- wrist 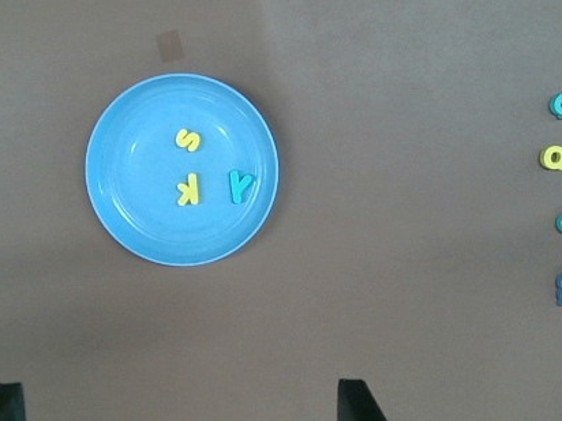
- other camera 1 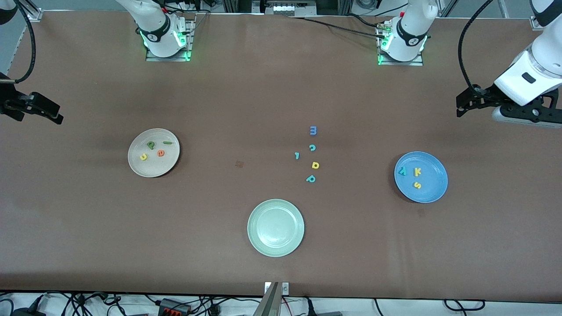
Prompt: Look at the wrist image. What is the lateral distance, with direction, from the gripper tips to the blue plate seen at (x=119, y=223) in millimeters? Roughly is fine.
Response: Left: 94 millimetres

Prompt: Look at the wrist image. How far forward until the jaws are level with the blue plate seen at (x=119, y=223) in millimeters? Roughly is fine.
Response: Roughly 396 millimetres

